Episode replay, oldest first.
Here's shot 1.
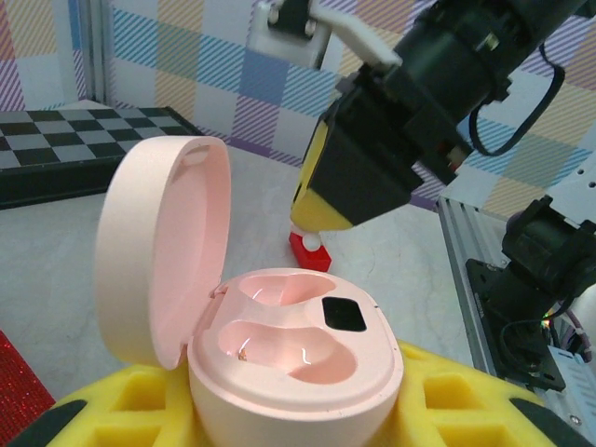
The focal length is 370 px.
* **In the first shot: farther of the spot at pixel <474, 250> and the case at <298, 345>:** the spot at pixel <474, 250>
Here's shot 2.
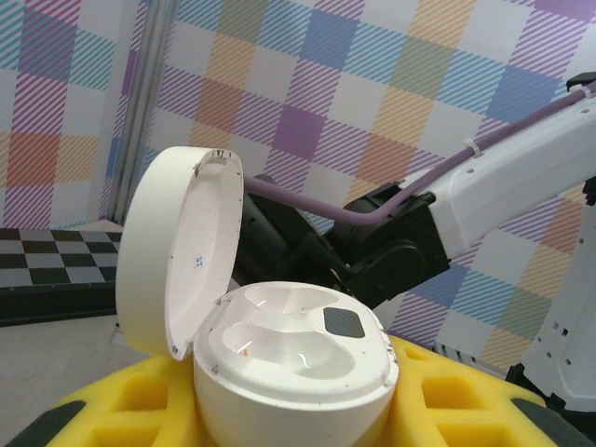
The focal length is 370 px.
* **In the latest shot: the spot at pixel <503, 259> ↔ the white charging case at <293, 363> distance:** 721 mm
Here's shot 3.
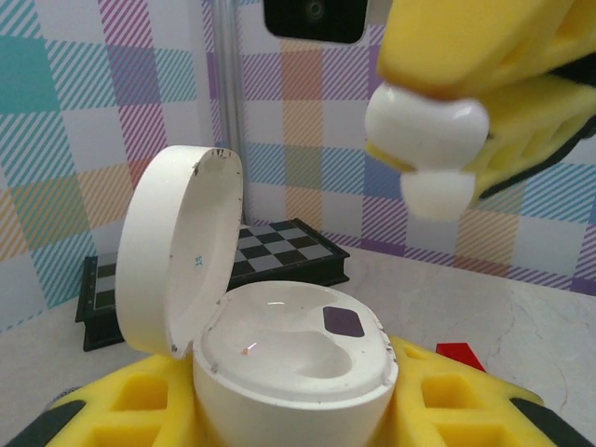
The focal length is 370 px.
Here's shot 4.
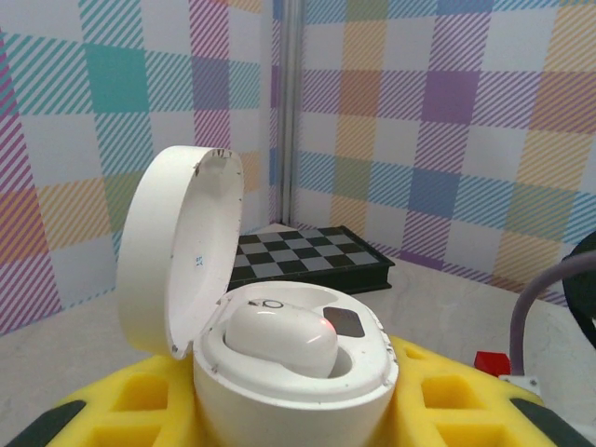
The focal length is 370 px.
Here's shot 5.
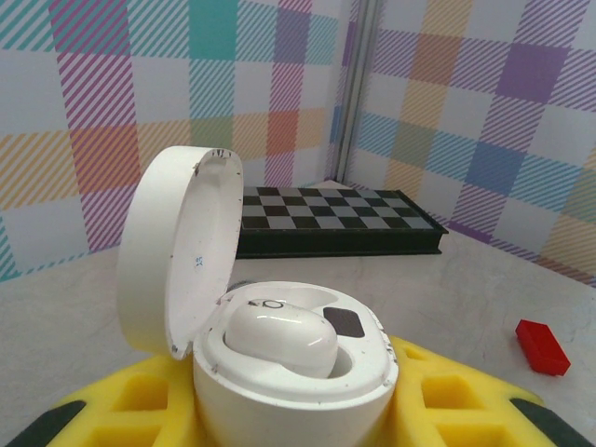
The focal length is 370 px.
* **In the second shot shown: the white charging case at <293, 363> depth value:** 61 mm
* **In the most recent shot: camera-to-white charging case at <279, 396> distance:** 58 mm
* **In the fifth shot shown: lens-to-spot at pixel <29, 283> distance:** 438 mm
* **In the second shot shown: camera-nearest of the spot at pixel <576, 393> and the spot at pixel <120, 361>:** the spot at pixel <576, 393>
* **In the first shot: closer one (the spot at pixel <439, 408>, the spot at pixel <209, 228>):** the spot at pixel <439, 408>
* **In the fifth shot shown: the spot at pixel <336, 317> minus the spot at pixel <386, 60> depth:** -712 mm
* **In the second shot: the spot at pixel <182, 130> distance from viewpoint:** 772 mm
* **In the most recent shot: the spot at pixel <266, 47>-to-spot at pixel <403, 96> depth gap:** 161 mm
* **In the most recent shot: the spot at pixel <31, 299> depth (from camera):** 414 mm
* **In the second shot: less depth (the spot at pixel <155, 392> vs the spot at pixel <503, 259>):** the spot at pixel <155, 392>
